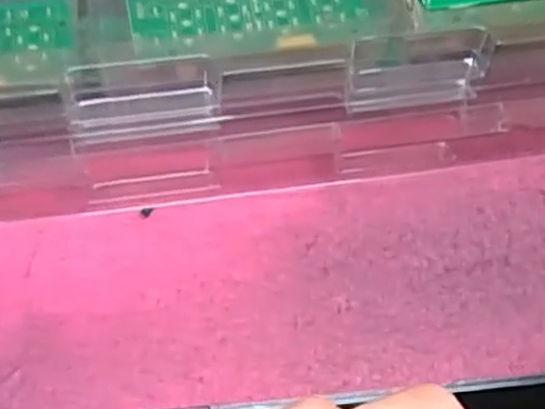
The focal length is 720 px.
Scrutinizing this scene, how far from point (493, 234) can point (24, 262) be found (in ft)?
0.596

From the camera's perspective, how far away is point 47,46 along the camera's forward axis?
10.67 inches

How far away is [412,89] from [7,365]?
0.582 ft

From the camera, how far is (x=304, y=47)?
27.6cm

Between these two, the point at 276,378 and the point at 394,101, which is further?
the point at 394,101

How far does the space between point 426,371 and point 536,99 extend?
12.3 centimetres

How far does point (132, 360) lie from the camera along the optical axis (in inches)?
9.84

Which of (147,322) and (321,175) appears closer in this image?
(147,322)

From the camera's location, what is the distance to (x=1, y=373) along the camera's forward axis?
24.4 centimetres

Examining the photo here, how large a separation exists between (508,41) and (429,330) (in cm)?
11.9

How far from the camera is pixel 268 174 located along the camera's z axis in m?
0.291

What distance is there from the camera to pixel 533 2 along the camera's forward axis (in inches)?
11.56

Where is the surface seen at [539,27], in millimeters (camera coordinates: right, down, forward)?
(107, -71, 289)

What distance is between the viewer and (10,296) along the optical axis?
10.27 inches

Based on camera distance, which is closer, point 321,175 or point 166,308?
point 166,308

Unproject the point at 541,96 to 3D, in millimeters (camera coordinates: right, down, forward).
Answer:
(110, -44, 297)

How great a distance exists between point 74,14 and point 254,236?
112 millimetres

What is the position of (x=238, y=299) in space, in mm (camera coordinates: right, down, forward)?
(-13, 35, 265)

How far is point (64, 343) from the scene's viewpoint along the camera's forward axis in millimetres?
252

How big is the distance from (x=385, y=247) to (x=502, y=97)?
0.262 ft

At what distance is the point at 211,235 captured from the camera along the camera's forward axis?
0.917 ft
